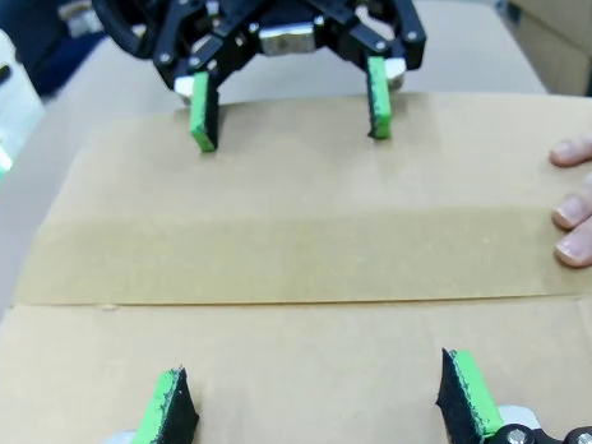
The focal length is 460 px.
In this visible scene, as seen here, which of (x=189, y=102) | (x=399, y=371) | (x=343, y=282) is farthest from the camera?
(x=189, y=102)

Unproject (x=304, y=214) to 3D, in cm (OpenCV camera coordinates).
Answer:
(0.3, -0.3, 19.2)

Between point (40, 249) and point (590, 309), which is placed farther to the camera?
point (40, 249)

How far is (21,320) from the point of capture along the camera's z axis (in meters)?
0.171

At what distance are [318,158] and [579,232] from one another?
12.3cm

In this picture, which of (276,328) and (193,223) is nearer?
(276,328)

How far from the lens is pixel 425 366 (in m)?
0.140

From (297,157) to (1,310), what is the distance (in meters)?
0.289

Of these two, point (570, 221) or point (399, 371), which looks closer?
point (399, 371)

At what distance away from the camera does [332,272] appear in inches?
6.72

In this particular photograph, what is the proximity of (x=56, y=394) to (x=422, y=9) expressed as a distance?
26.15 inches

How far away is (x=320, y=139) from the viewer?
0.761ft

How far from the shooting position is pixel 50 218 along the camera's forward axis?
8.30 inches

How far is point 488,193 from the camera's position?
189 millimetres

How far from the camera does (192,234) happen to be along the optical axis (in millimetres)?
192

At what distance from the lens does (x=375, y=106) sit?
0.696 feet

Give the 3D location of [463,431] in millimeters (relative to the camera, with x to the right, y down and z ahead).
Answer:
(43, 53, 105)

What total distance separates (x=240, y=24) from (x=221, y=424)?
0.696 ft

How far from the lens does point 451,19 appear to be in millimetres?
582

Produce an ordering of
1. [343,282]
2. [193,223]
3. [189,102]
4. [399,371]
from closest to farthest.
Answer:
[399,371]
[343,282]
[193,223]
[189,102]

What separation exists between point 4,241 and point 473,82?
1.661 ft

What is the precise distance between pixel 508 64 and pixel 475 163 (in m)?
0.367

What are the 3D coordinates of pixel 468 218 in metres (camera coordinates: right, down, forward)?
(0.070, -0.002, 0.180)
